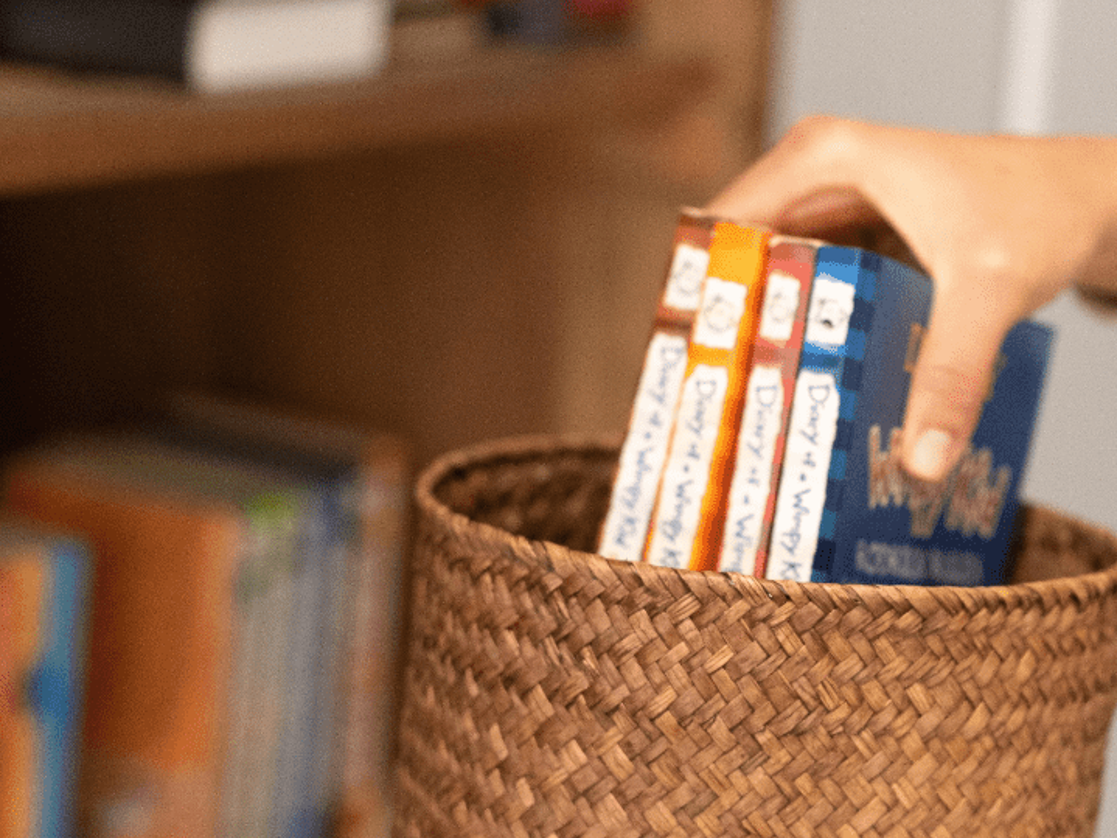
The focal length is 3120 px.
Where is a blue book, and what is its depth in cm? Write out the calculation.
Pixel: (872, 442)
Opposite edges: (875, 254), (904, 583)
Span in pixels = sqrt((904 - 875)^2 + (583 - 254)^2) = 330 px
Real span ≈ 10.7 cm
Distance = focal length * real span / span in pixels = 3120 * 10.7 / 330 = 101.2 cm
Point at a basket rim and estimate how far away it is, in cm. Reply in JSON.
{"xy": [748, 582], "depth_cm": 94.1}
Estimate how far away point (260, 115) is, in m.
1.336
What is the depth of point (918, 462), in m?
1.000
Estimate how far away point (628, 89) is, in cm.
158.6
